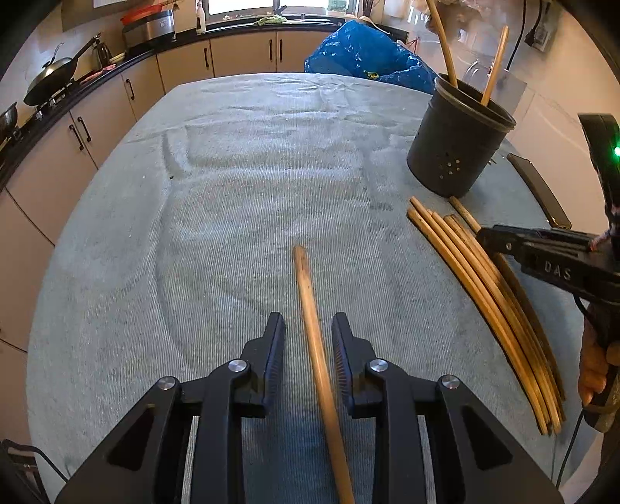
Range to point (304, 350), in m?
0.123m

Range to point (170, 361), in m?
0.111m

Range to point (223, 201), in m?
0.173m

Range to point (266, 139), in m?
0.221m

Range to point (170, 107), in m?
0.274m

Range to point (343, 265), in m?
0.151m

